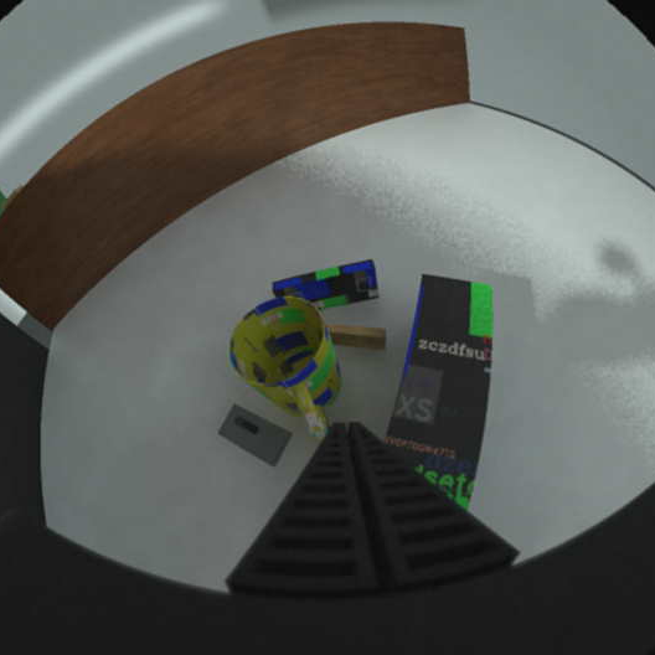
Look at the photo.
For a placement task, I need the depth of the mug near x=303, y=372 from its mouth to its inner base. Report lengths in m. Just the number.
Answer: 0.08
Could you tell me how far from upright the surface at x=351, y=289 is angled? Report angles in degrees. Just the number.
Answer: 0
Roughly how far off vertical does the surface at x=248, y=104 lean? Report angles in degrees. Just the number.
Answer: 0
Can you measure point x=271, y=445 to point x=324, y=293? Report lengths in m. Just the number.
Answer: 0.15
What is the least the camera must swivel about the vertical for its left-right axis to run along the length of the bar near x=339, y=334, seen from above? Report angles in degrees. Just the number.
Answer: 14
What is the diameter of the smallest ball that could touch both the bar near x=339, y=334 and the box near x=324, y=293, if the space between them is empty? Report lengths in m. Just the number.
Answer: 0.03
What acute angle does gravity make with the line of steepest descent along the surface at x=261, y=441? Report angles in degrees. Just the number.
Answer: 89
